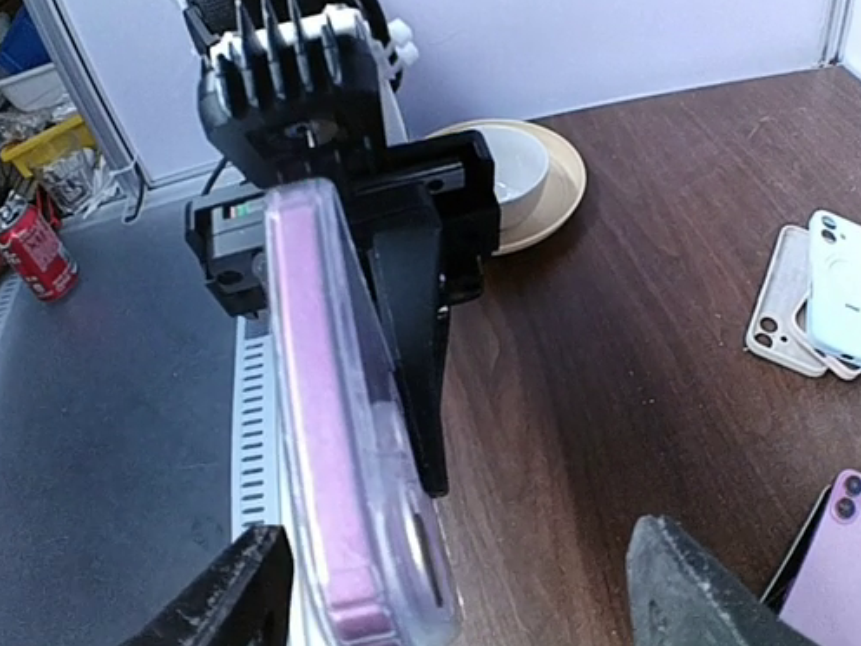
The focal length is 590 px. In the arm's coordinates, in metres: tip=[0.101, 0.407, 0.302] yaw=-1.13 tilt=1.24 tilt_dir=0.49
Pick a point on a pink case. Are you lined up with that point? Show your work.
Pink case: at (367, 540)
Where the gripper would land if it went straight down: (460, 557)
Error right in the picture ≈ -0.005 m
Error up in the picture ≈ -0.010 m, after correcting for the viewing angle (in raw pixels, the point is above the landing spot)
Picture right, in the arm's axes = (cos(yaw), sin(yaw)) = (cos(-1.13), sin(-1.13)) = (0.427, -0.904)
Picture up, in the arm's axes = (-sin(yaw), cos(yaw)) = (0.904, 0.427)
Move = error right × picture right + error up × picture up = -0.005 × (0.427, -0.904) + (-0.010) × (0.904, 0.427) = (-0.011, 0.000) m
Target = tip + move = (0.101, 0.407) + (-0.011, 0.000) = (0.090, 0.407) m
Distance to move = √((-0.011)² + 0.000²) = 0.011 m
Lined up (within 0.02 m)? 0.011 < 0.02, so yes
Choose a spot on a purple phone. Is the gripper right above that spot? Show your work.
Purple phone: at (842, 586)
Where the gripper would land if it went straight down: (460, 557)
Error right in the picture ≈ 0.200 m
Error up in the picture ≈ 0.020 m, after correcting for the viewing angle (in raw pixels, the point is below the landing spot)
Picture right, in the arm's axes = (cos(yaw), sin(yaw)) = (cos(-1.13), sin(-1.13)) = (0.427, -0.904)
Picture up, in the arm's axes = (-sin(yaw), cos(yaw)) = (0.904, 0.427)
Move = error right × picture right + error up × picture up = 0.200 × (0.427, -0.904) + 0.020 × (0.904, 0.427) = (0.103, -0.172) m
Target = tip + move = (0.101, 0.407) + (0.103, -0.172) = (0.204, 0.235) m
Distance to move = √(0.103² + (-0.172)²) = 0.200 m
Lined up (within 0.02 m)? 0.200 ≥ 0.02, so no
